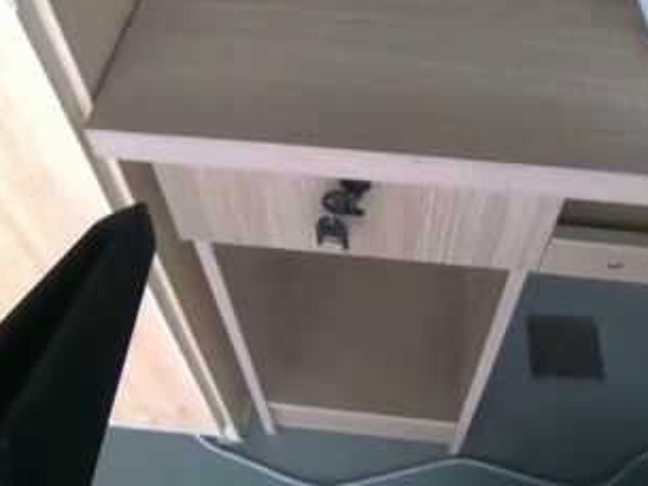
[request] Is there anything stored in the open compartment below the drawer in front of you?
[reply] No, the open compartment looks empty.
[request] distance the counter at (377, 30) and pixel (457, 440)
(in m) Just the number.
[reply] 0.640
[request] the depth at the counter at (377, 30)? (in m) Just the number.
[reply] 0.503
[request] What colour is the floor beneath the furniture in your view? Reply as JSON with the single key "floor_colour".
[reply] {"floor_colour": "blue-grey"}
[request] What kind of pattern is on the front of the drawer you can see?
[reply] Streaky wood grain
